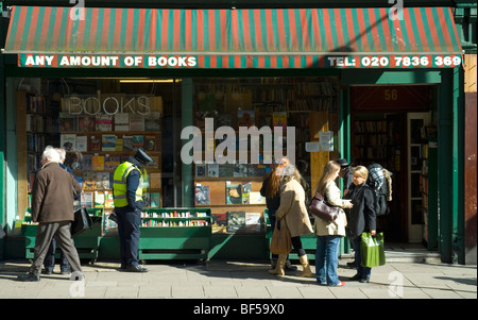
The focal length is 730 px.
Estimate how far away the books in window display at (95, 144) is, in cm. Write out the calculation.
Opposite edges: (95, 135), (95, 151)
True size ≈ 27.2 cm
Size in the image = 151 - 135 = 16 px
Distance = focal length · true size / size in the image = 730 · 27.2 / 16 = 1241.0 cm
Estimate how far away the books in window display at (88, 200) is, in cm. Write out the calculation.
Opposite edges: (86, 192), (86, 207)
True size ≈ 26.6 cm
Size in the image = 207 - 192 = 15 px
Distance = focal length · true size / size in the image = 730 · 26.6 / 15 = 1294.5 cm
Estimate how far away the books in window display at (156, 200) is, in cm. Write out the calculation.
Opposite edges: (155, 192), (155, 207)
True size ≈ 26.4 cm
Size in the image = 207 - 192 = 15 px
Distance = focal length · true size / size in the image = 730 · 26.4 / 15 = 1284.8 cm
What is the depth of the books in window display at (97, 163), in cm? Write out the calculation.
Opposite edges: (98, 155), (98, 170)
True size ≈ 25.4 cm
Size in the image = 170 - 155 = 15 px
Distance = focal length · true size / size in the image = 730 · 25.4 / 15 = 1236.1 cm
